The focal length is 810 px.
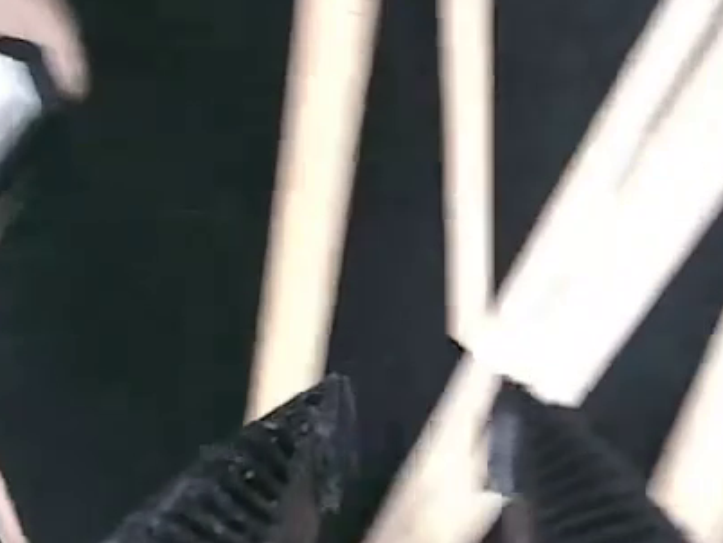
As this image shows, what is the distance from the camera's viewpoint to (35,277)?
0.169m

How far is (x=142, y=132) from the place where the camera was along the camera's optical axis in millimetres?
164

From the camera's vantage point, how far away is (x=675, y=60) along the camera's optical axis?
0.157 meters

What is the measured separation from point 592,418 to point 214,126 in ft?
0.319

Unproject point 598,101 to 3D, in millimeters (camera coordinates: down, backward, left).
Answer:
(-33, -159, -46)

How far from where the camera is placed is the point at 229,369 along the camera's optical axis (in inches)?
6.69

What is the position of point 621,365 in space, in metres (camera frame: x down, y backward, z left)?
(0.020, -0.166, -0.054)

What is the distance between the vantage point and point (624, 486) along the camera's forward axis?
10.3 cm

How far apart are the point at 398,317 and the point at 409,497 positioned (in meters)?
0.039

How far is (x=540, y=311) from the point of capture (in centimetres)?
16.5

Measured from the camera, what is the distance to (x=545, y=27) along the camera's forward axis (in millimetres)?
157

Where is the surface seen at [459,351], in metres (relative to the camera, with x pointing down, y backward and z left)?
(0.017, -0.167, -0.020)

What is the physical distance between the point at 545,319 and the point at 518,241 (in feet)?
0.056

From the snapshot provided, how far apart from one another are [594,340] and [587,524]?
0.074 m

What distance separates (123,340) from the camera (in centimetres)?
17.0

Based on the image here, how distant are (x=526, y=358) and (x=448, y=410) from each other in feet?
0.064

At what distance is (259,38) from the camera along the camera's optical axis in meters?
0.161

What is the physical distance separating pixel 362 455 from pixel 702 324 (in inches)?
2.97
